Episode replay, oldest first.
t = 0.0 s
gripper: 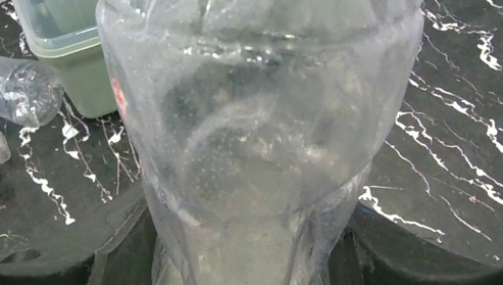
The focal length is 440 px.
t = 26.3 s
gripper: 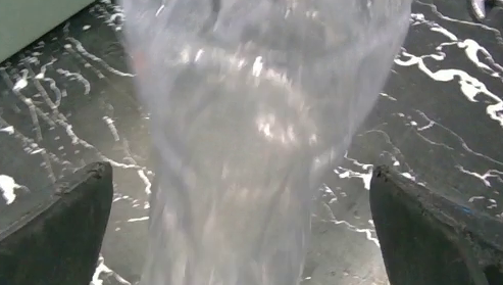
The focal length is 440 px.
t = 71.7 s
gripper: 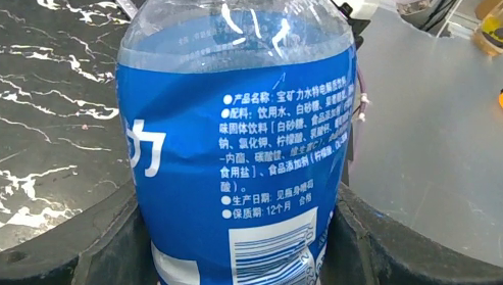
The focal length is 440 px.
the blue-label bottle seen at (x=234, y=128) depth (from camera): 8.5 centimeters
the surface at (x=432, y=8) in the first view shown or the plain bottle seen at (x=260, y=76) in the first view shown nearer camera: The plain bottle seen at (x=260, y=76) in the first view shown
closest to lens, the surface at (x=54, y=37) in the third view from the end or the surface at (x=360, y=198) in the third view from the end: The surface at (x=54, y=37) in the third view from the end
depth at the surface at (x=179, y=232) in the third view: 9.7 centimeters
